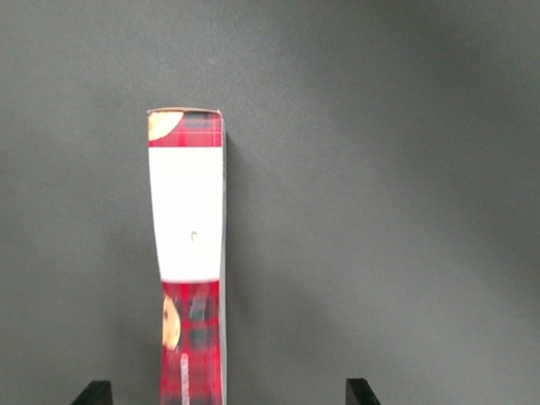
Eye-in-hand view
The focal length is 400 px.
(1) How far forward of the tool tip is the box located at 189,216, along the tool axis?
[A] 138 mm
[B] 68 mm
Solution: B
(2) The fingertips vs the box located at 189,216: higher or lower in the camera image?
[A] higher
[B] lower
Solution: B
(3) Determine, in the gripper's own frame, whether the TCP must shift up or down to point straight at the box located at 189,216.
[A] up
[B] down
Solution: A
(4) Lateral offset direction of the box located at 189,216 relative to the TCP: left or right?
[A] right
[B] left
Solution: B
